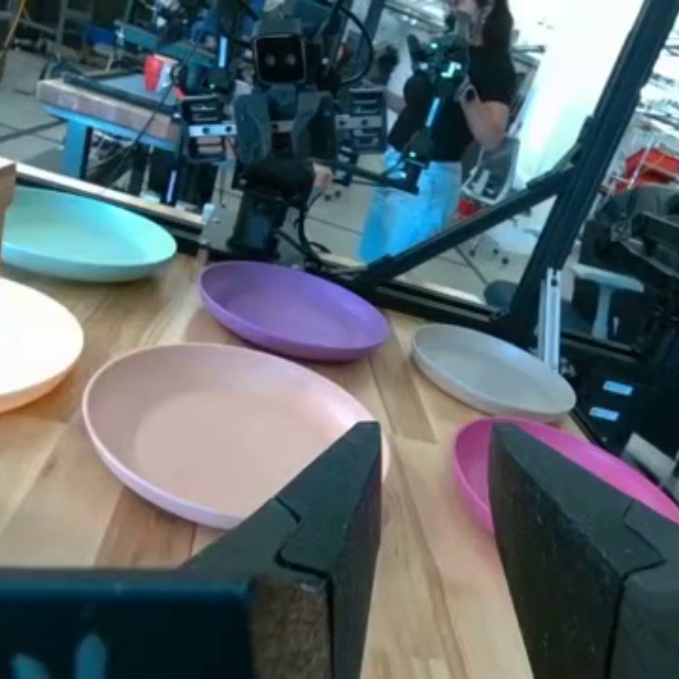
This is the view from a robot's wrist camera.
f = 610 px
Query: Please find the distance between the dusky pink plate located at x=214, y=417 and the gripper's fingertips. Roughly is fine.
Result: 35 cm
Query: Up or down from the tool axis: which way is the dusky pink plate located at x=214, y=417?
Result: down
